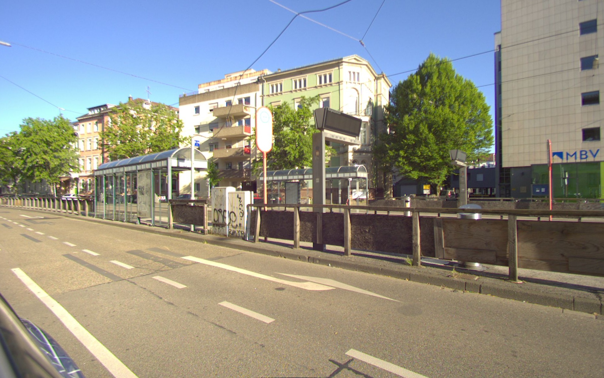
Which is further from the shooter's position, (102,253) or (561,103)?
(561,103)

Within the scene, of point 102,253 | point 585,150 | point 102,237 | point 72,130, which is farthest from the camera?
point 72,130

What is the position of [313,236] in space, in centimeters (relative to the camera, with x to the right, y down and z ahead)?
(36, 107, 708)

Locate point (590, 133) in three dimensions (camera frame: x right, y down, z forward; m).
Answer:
(30.38, -5.48, 32.49)

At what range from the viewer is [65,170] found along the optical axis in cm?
5371

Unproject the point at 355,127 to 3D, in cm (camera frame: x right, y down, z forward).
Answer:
(148, -151, 804)

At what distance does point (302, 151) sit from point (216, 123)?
16900 mm

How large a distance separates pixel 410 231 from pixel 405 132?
25.8 metres

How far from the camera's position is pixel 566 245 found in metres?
4.24

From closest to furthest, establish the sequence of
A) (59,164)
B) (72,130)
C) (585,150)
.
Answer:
(585,150) < (59,164) < (72,130)

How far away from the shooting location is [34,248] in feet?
28.7

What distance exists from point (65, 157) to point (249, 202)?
2324 inches

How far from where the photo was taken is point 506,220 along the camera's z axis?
15.4 ft

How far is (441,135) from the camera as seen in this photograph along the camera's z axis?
28211 mm

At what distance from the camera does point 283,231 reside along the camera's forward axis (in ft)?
25.4

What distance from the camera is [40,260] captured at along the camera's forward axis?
23.2 ft

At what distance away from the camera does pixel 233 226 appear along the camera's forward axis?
9.02 metres

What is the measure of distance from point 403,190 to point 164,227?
44232 mm

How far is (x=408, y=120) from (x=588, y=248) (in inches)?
1106

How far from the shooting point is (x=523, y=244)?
450 centimetres

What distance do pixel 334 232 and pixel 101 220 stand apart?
1422cm

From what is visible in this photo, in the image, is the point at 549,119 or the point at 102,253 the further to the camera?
the point at 549,119

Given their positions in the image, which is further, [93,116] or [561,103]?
[93,116]
